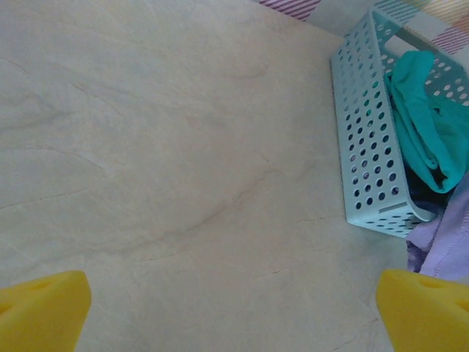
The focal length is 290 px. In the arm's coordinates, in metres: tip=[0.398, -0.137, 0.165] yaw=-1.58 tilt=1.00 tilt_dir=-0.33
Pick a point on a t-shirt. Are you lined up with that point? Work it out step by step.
T-shirt: at (443, 246)
Where the gripper would land if it went straight down: (144, 306)
Gap right in the image ≈ 0.239 m
Gap up in the image ≈ 0.048 m
Image right, in the arm's axes = (cos(yaw), sin(yaw)) = (cos(-1.58), sin(-1.58)) = (-0.009, -1.000)
Image up, in the arm's axes = (-sin(yaw), cos(yaw)) = (1.000, -0.009)
Move = gap right · image right + gap up · image up = 0.239 · (-0.009, -1.000) + 0.048 · (1.000, -0.009) = (0.046, -0.239) m
Target = tip + move = (0.398, -0.137) + (0.046, -0.239) = (0.444, -0.376) m
Distance to move = √(0.046² + (-0.239)²) = 0.243 m
Lined up (within 0.02 m)? 0.243 ≥ 0.02, so no
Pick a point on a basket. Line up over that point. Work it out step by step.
Basket: at (366, 147)
Where the gripper would land if it went straight down: (144, 306)
Gap right in the image ≈ 0.212 m
Gap up in the image ≈ 0.164 m
Image right, in the arm's axes = (cos(yaw), sin(yaw)) = (cos(-1.58), sin(-1.58)) = (-0.009, -1.000)
Image up, in the arm's axes = (-sin(yaw), cos(yaw)) = (1.000, -0.009)
Move = gap right · image right + gap up · image up = 0.212 · (-0.009, -1.000) + 0.164 · (1.000, -0.009) = (0.162, -0.213) m
Target = tip + move = (0.398, -0.137) + (0.162, -0.213) = (0.560, -0.350) m
Distance to move = √(0.162² + (-0.213)²) = 0.268 m
Already lined up (within 0.02 m)? 0.268 ≥ 0.02, so no
